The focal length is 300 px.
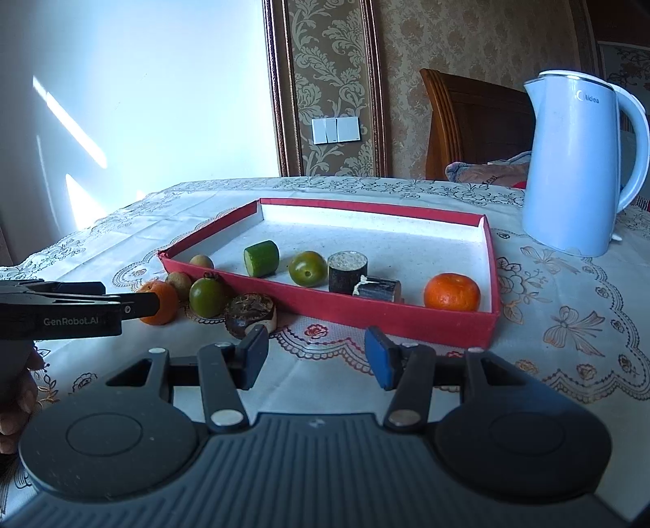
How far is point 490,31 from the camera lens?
106.7cm

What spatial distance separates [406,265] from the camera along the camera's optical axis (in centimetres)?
29.6

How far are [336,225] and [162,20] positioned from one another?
100.0 cm

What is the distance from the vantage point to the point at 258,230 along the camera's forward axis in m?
0.421

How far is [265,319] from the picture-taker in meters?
0.218

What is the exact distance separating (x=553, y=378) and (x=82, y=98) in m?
1.303

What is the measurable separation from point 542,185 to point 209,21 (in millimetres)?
1065

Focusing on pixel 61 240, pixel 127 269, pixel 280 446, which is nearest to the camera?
pixel 280 446

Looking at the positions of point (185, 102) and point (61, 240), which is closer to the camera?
point (61, 240)

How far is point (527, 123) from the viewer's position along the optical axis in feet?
4.077

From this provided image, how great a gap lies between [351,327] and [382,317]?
30mm

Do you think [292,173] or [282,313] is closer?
[282,313]

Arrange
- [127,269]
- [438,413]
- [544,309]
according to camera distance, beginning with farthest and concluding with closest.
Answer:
[127,269]
[544,309]
[438,413]

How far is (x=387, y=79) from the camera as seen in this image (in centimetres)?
102.9

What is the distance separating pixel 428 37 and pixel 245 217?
4.043ft

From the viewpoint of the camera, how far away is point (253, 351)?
99mm

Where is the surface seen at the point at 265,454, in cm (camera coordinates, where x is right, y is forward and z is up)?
(-0.9, 4.6, -3.6)

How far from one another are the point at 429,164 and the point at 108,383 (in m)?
1.323

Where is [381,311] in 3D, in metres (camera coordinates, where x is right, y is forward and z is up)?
(0.045, 0.202, -0.037)

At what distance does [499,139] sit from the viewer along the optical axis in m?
1.179

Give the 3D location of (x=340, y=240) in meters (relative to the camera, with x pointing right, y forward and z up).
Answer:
(0.030, 0.361, 0.020)

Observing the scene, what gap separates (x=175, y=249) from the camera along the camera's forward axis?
1.055ft
